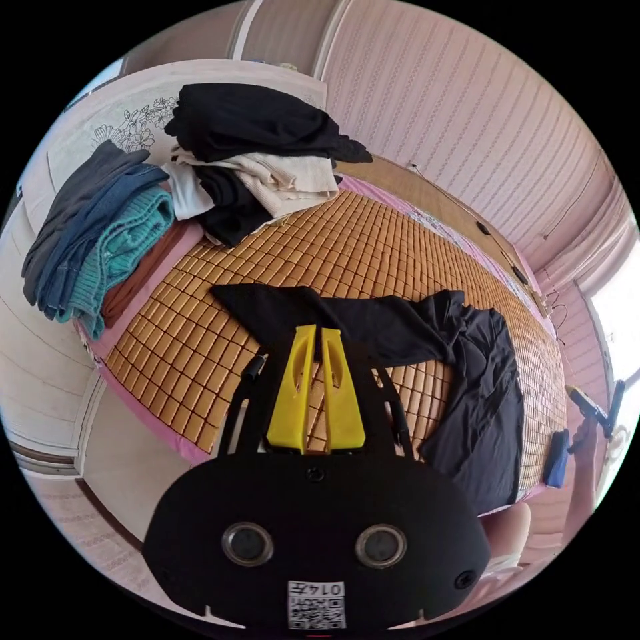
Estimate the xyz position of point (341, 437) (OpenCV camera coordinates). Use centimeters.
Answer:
(0.7, 4.0, 6.2)

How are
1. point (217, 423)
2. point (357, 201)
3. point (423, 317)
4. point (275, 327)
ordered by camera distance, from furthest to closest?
point (357, 201)
point (423, 317)
point (275, 327)
point (217, 423)

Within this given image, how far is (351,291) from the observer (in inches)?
14.98

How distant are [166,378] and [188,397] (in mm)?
52

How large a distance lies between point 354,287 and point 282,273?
0.499ft

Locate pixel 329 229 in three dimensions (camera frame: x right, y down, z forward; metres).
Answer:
(0.019, -0.264, 0.466)

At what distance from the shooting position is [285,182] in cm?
24.2

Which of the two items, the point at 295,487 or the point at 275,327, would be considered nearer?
the point at 295,487

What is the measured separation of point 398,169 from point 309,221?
4.082 feet

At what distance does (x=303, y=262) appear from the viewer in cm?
39.1

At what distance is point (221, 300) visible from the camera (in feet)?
1.012

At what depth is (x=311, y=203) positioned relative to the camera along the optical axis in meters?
0.341

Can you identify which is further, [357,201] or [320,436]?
[357,201]

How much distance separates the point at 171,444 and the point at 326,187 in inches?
20.91

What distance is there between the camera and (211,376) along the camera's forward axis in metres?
0.250

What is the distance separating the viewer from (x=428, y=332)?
14.01 inches

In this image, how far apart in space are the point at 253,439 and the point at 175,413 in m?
0.262

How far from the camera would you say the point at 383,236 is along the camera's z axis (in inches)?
19.95

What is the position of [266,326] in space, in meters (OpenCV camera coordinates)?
(-0.093, -0.001, 0.302)

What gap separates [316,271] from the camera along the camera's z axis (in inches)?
15.18

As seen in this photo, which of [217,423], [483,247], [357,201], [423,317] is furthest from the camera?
[483,247]

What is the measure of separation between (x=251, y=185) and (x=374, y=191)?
0.685 metres
